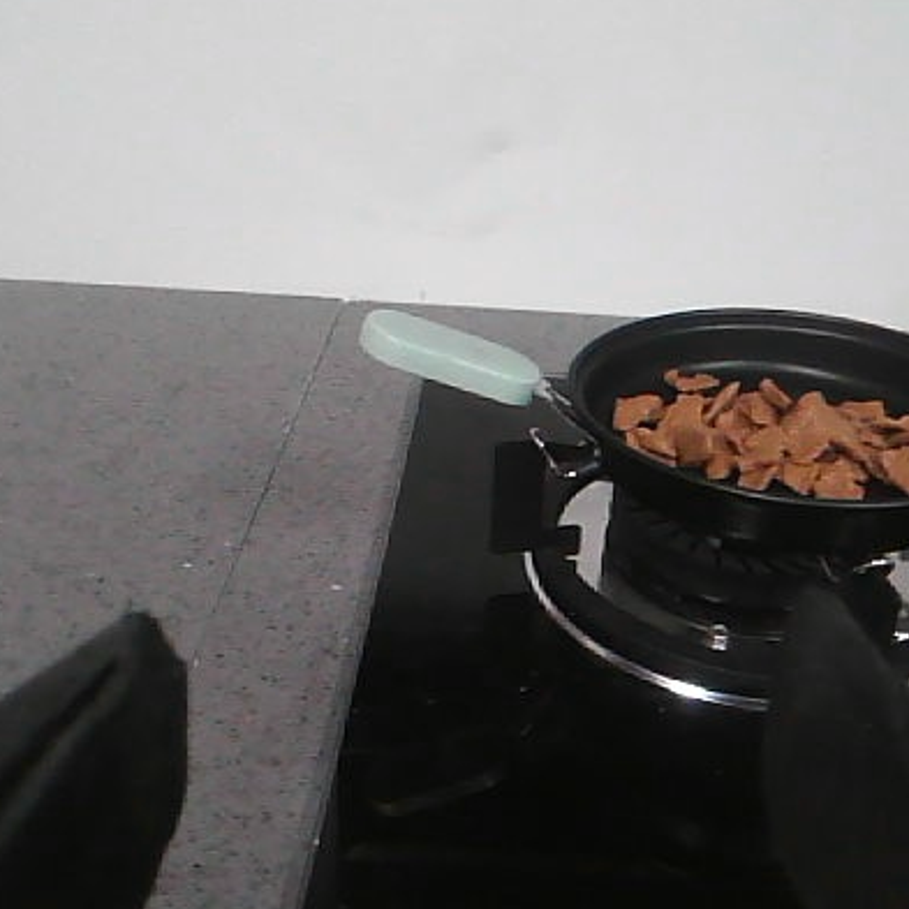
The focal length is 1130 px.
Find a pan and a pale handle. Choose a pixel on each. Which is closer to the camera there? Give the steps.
Pan: pixel (838, 357), depth ~ 49.1 cm
Pale handle: pixel (405, 341), depth ~ 38.1 cm
Comparison: 38.1 < 49.1
Answer: pale handle
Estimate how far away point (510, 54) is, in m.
0.639
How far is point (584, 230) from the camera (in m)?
0.690
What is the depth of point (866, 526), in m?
0.360
